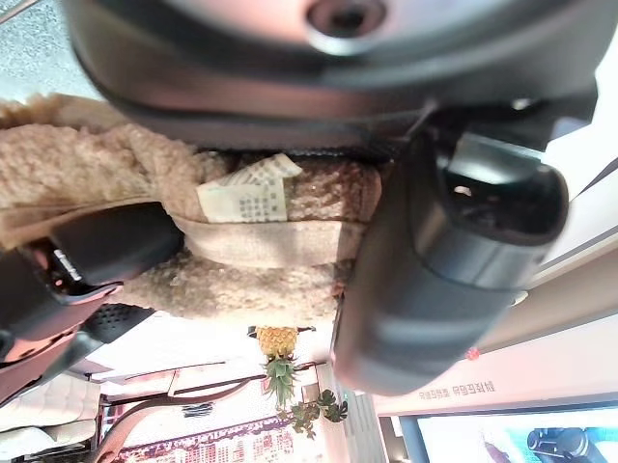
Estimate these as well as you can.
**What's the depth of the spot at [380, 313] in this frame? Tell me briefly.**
The spot at [380, 313] has a depth from the camera of 73 millimetres.

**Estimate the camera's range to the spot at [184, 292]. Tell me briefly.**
Looking through the camera, the spot at [184, 292] is about 92 millimetres away.

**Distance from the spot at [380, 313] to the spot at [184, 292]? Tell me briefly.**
Straight-line distance, the spot at [184, 292] to the spot at [380, 313]: 61 millimetres.

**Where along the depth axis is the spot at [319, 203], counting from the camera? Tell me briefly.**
Seen from the camera, the spot at [319, 203] lies at a depth of 74 millimetres.

